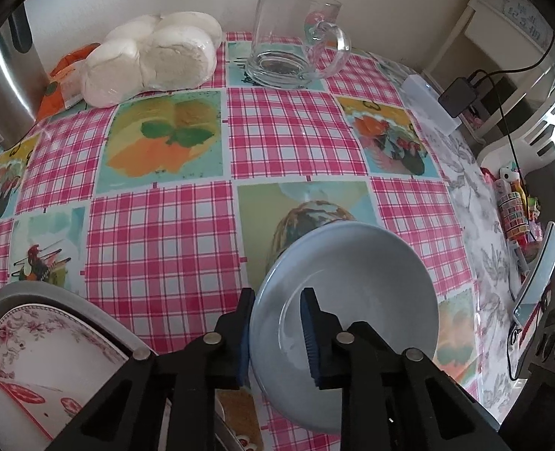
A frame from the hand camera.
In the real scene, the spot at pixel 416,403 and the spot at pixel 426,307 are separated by 9.1 centimetres, point to point.
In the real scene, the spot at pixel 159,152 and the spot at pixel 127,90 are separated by 9.5 centimetres, point to point.
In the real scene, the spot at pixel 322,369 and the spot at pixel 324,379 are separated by 0.4 centimetres, point to point.
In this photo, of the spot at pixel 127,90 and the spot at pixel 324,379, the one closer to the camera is the spot at pixel 324,379.
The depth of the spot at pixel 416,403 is 4.3 centimetres.
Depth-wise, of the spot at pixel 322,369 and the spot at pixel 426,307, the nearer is the spot at pixel 322,369.
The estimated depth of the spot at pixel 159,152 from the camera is 17.0 centimetres.
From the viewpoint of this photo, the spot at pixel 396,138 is 23.4 centimetres away.
